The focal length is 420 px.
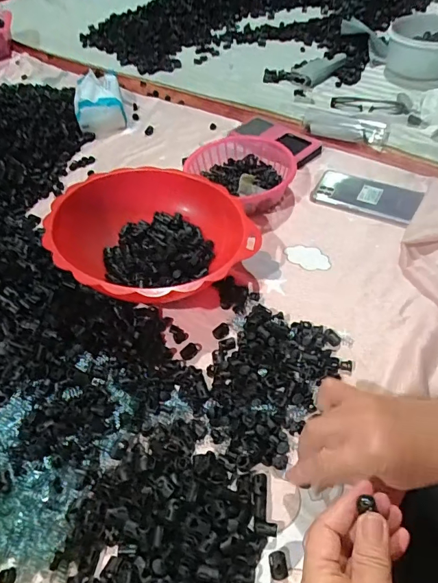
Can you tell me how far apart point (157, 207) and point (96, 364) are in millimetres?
252

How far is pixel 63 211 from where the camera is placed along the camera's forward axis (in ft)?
1.683

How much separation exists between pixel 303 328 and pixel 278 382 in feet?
0.267

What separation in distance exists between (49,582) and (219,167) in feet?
1.915

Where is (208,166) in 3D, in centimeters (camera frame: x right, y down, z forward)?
(-1.7, -20.7, 70.0)

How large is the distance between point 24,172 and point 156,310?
396mm

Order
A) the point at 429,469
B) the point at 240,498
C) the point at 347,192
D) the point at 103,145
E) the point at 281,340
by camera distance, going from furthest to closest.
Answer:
the point at 103,145 → the point at 347,192 → the point at 281,340 → the point at 240,498 → the point at 429,469

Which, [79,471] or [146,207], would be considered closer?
[79,471]

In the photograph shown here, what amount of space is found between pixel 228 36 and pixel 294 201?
2.446 ft

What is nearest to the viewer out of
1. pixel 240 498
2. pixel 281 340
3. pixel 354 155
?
pixel 240 498

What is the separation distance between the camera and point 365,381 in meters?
0.440

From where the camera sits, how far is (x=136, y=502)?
367 millimetres

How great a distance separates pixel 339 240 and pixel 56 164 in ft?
1.712

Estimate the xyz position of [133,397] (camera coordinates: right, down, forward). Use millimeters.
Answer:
(-88, 108, 428)

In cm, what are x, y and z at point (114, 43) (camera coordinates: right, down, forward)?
(-29.0, -69.0, 117.9)

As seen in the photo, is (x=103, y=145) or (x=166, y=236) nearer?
(x=166, y=236)

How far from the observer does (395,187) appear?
64.1cm

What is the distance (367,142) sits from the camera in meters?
0.734

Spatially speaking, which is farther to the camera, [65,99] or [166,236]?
[65,99]

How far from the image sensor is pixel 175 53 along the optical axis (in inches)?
42.28

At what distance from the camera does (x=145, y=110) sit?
90.7 cm

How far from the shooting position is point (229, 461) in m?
0.387

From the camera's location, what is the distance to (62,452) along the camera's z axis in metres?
0.394
